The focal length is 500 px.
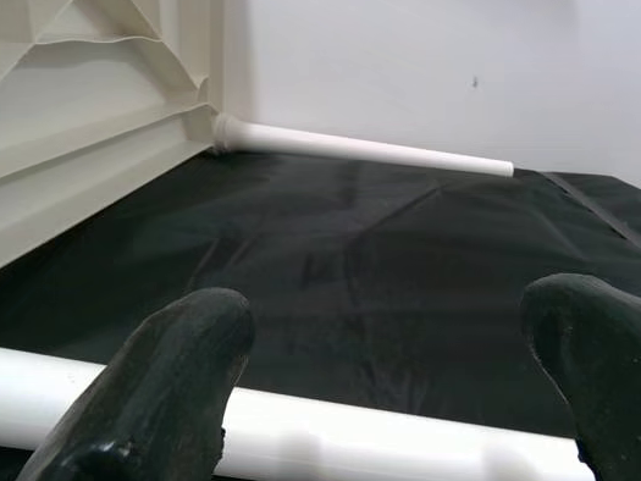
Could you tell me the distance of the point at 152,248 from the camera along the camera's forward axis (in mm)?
333

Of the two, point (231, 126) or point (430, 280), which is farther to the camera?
point (231, 126)

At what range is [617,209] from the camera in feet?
1.69

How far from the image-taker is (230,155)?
0.62m

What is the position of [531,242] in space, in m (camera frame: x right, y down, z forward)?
(0.175, 0.001, 0.400)

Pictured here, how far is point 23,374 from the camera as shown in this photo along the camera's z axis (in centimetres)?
18.3

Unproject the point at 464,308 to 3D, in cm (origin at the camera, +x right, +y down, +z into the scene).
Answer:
(8.6, 4.0, 28.9)

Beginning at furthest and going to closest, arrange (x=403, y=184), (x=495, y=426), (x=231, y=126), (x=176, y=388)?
(x=231, y=126)
(x=403, y=184)
(x=495, y=426)
(x=176, y=388)

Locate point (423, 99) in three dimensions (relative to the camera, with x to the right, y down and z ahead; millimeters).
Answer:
(136, -187, 652)

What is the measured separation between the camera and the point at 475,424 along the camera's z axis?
0.20 meters

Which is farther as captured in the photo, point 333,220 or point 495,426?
point 333,220

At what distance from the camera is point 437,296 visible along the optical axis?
30.0 cm

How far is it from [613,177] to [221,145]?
20.83 inches

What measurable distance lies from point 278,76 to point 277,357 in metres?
0.50

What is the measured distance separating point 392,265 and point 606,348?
0.26m

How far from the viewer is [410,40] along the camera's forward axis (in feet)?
2.06

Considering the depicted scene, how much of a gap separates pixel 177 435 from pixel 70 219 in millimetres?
343

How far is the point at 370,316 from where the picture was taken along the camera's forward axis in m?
0.27

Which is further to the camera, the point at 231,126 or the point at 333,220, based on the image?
the point at 231,126

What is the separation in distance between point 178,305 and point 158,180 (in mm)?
424

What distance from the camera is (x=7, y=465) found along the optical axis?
0.568ft

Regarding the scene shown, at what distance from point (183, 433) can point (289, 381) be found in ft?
0.52

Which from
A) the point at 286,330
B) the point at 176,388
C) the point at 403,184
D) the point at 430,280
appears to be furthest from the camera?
the point at 403,184
